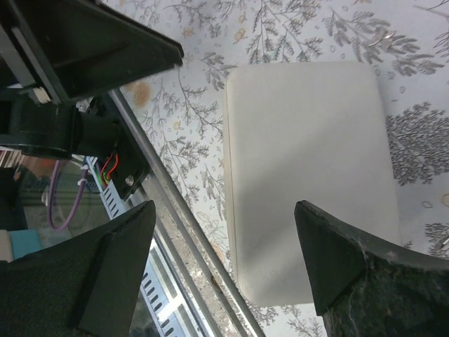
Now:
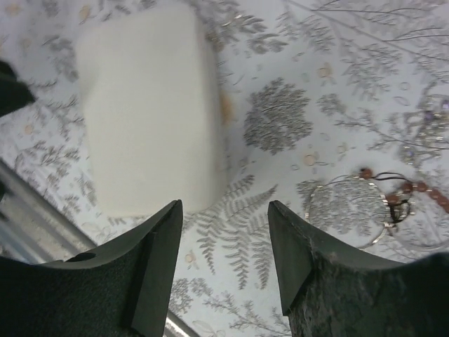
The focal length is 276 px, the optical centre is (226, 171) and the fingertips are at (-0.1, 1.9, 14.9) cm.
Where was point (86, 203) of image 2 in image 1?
[204, 195]
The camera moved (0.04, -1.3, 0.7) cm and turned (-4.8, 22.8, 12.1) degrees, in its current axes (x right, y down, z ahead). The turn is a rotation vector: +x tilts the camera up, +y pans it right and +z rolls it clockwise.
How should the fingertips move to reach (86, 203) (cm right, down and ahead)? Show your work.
Match in image 1: (204, 195)
Lens distortion: small
Without the rotation = (204, 195) rotated by (4.8, -22.8, -12.1) degrees = (88, 190)
Disparity in y = 190 − 203 = -13 px
Pixels from centre = 190 − 171 = 19 px
Depth = (focal length × move down − pixels from centre × move ahead) ÷ disparity = (276 × (-1.3) − 19 × 0.7) ÷ (-13) = (-358.8 − 13.3) ÷ (-13) = -372.1 ÷ (-13) = 28.6 cm
Right of the camera ≈ -14.7 cm
Down from the camera ≈ 3.4 cm
Offset = (right, down, depth) − fingertips = (-14.7, 3.4, 28.6) − (-0.1, 1.9, 14.9) = (-14.6, 1.5, 13.7) cm
Is that point where the fingertips would close? no
